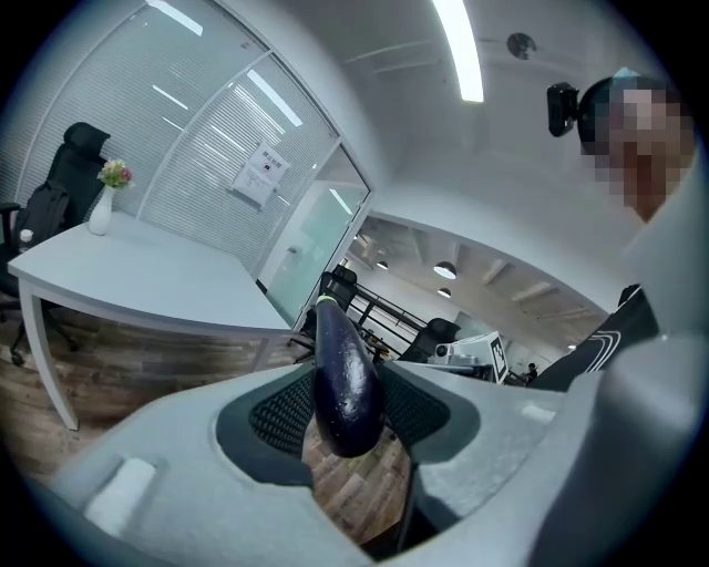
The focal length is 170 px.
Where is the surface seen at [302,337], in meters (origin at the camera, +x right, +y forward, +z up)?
(-0.706, 2.188, -0.764)

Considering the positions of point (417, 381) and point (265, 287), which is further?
point (265, 287)

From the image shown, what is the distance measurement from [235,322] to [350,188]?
8.465 ft

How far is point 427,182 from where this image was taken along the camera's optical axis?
7.019ft

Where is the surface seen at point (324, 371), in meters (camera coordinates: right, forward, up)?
(-0.019, 0.097, -0.057)

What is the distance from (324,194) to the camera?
2.63m

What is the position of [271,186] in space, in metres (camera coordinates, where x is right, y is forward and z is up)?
(-0.745, 1.308, 0.866)

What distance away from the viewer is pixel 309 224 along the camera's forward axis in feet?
9.00

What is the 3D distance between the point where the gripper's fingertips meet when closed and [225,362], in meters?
1.62

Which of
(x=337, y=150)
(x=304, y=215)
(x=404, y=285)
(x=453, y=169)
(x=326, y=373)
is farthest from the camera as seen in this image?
(x=404, y=285)

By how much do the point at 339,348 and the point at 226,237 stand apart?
1598 millimetres

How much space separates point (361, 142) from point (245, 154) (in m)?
1.44

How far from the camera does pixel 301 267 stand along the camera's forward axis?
8.627ft

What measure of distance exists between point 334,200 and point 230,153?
5.936 feet

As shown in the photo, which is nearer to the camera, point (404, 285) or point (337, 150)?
point (337, 150)

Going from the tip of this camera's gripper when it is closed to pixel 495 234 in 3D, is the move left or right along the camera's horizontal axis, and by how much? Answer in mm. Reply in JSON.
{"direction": "right", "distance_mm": 1611}

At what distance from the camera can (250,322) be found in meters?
0.58

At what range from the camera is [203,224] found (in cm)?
101.1

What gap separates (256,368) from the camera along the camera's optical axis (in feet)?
2.37

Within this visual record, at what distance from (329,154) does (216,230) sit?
1379 mm

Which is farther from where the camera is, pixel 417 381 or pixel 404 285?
pixel 404 285

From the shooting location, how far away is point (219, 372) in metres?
1.00

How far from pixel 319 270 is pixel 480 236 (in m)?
2.15

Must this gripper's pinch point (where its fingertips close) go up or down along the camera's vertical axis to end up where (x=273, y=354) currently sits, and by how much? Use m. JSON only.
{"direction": "down", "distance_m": 0.737}

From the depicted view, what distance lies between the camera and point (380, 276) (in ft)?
19.62

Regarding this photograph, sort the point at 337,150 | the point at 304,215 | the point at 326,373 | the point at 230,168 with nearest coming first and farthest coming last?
the point at 326,373 → the point at 230,168 → the point at 337,150 → the point at 304,215

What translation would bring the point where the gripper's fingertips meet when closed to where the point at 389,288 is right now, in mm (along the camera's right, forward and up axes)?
(1234, 5705, -179)
